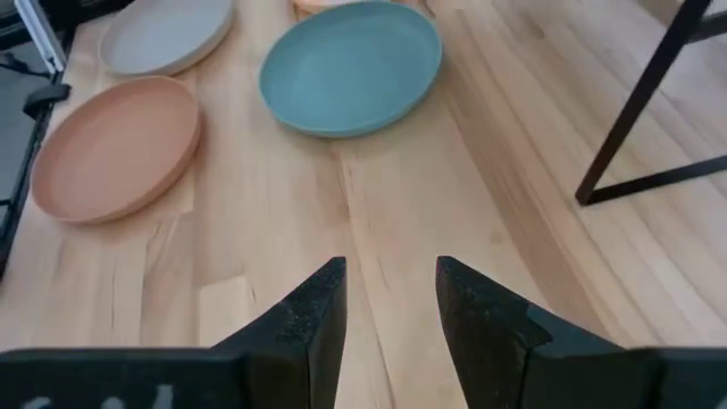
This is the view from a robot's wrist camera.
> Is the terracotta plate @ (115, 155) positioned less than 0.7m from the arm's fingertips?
yes
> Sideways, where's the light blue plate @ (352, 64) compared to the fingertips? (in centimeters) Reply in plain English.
The lateral shift required before the jaws line up with the light blue plate @ (352, 64) is 2.0cm left.
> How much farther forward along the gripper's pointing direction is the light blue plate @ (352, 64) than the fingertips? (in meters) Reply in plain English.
The along-axis distance from the fingertips to the light blue plate @ (352, 64) works out to 0.315m.
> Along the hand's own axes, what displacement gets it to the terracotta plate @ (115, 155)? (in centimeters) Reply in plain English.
The fingertips will meet the terracotta plate @ (115, 155) after a gripper-frame move of 27.2cm left, 2.9cm down and 28.6cm forward.
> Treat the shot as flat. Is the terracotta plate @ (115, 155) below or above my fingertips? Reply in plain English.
In the shot, the terracotta plate @ (115, 155) is above the fingertips.
